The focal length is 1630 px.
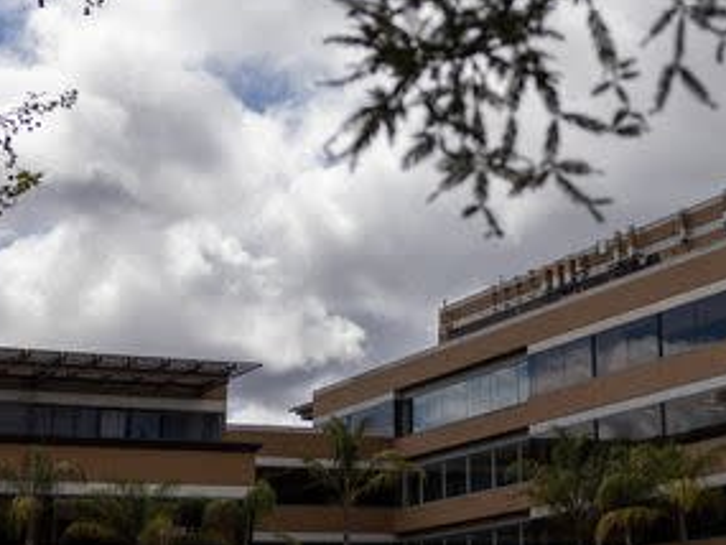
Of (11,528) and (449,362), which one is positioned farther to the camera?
(449,362)

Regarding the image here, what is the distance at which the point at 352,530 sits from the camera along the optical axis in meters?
68.4

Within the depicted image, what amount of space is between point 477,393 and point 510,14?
58.7 metres

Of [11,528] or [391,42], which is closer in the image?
[391,42]

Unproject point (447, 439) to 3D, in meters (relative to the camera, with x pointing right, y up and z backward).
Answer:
(3.40, -6.58, -65.80)

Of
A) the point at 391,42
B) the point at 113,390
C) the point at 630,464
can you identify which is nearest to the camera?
the point at 391,42

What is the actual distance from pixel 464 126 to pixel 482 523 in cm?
5756

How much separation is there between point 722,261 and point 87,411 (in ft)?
75.5

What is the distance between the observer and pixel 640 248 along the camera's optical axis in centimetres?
7437

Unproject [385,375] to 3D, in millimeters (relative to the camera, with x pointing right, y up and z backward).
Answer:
(1069, -4421, -71876)

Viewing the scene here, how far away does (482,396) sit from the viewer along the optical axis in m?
63.7

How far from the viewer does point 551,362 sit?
59.2 meters

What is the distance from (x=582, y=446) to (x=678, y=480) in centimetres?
525

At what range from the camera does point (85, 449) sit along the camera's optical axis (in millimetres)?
55593

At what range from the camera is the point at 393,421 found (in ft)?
232

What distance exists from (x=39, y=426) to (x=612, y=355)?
19.6 meters

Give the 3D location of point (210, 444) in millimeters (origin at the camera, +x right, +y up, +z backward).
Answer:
(-5023, -5723, -57128)

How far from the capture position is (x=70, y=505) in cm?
5386

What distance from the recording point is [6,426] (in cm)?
5706

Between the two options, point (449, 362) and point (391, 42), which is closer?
point (391, 42)

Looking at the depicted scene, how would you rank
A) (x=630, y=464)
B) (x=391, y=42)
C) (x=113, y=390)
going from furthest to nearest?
(x=113, y=390), (x=630, y=464), (x=391, y=42)

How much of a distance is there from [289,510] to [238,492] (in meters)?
11.1

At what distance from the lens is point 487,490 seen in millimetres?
62305
